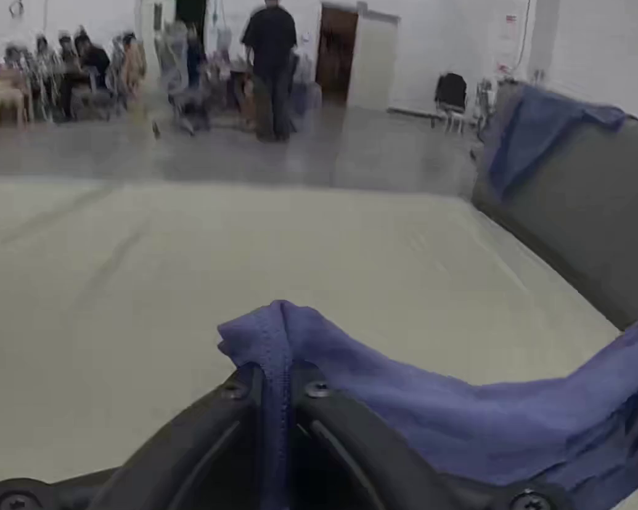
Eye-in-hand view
Prompt: what is distance of the spot at pixel column 455, row 344 to the camera
(in m)
Response: approximately 0.67 meters

Prompt: How far away from the viewer does the spot at pixel column 513, row 267 sit? (in m)
Response: approximately 0.96 meters

Prompt: depth from camera for the spot at pixel column 322, row 72
(in m)
Response: approximately 6.59 meters

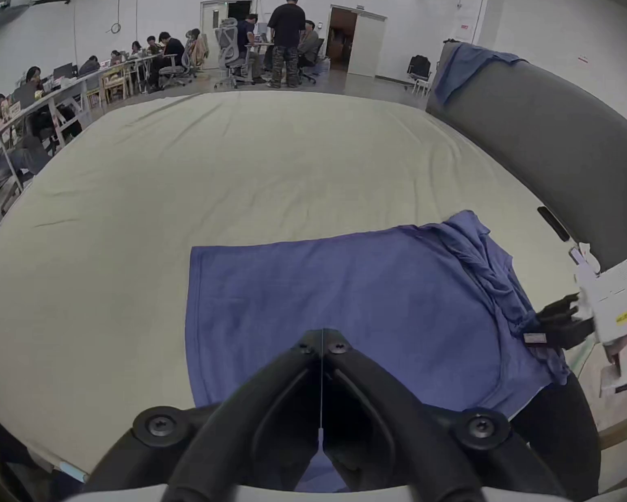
Prompt: what is distance of the spot at pixel column 500, row 327 to the camera
(in m)
Response: approximately 0.28 meters

Prompt: How far away from the viewer does the spot at pixel column 299, row 243 sit? (in m)
Response: approximately 0.36 meters

Prompt: depth from camera for the spot at pixel column 450, row 227
(in m)
Response: approximately 0.40 meters

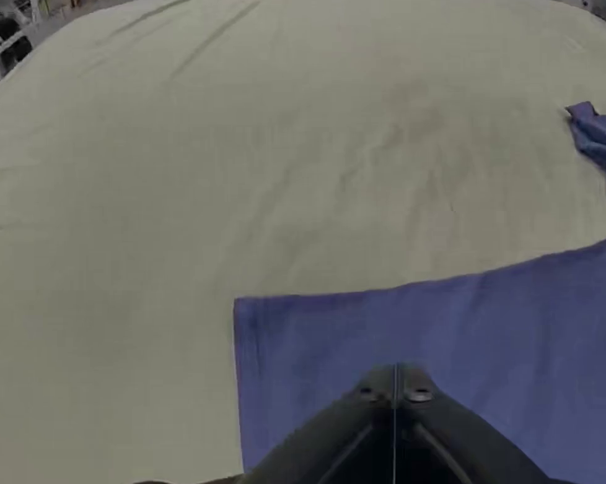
Prompt: what is distance of the spot at pixel column 555, row 294 to the camera
(in m)
Response: approximately 0.24 meters

Prompt: How far away from the viewer does the spot at pixel column 202, row 306 sit? (in m)
Response: approximately 0.28 meters

Prompt: depth from camera for the spot at pixel column 546, row 446
(in m)
Response: approximately 0.17 meters

